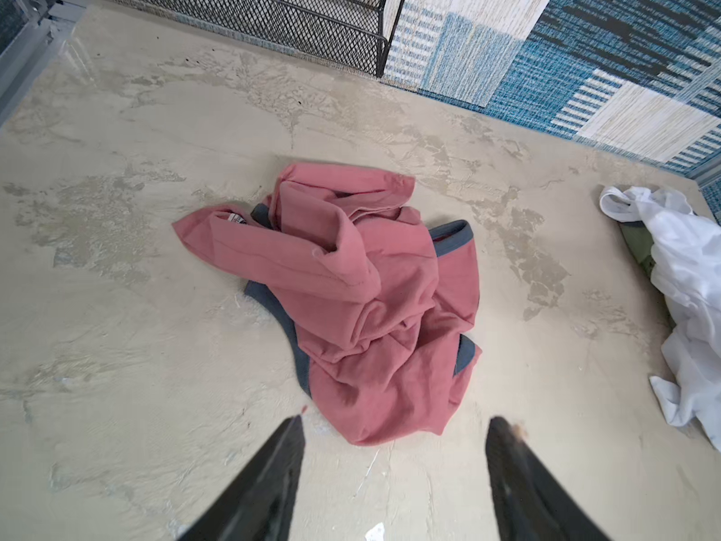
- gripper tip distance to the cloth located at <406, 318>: 17 centimeters
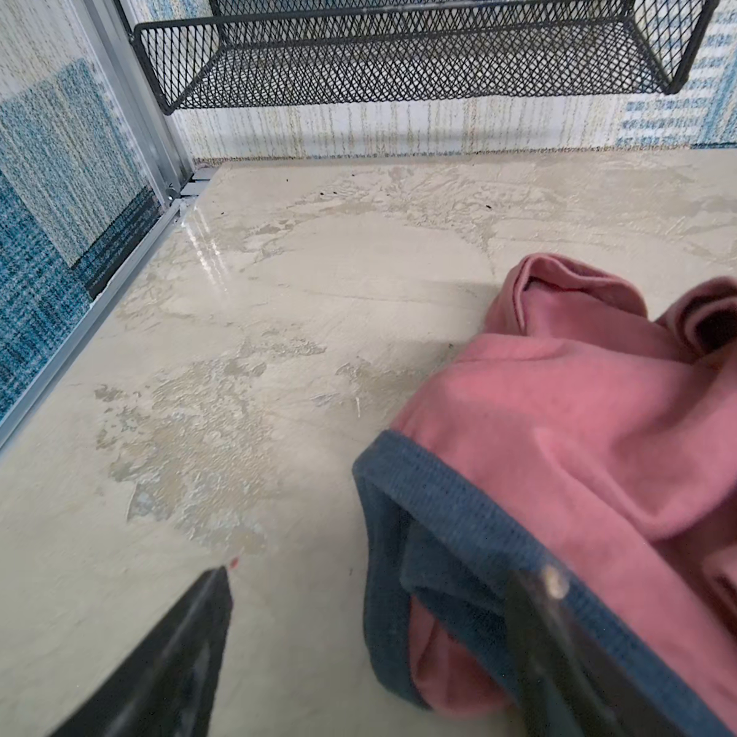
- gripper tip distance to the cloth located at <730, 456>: 9 centimeters
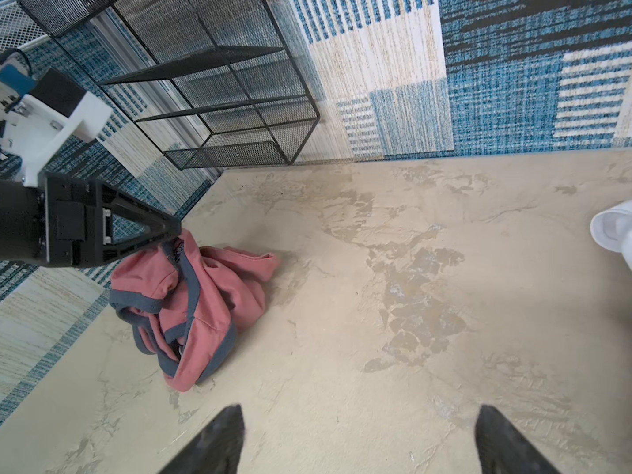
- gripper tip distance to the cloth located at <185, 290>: 35 centimeters
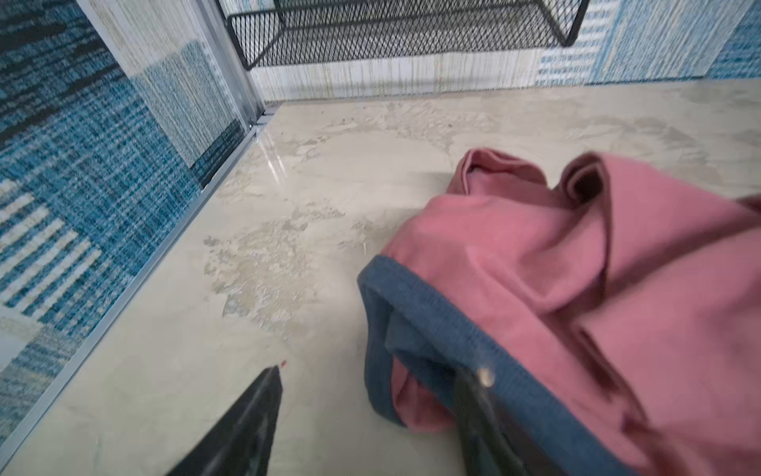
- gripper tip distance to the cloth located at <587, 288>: 9 centimeters
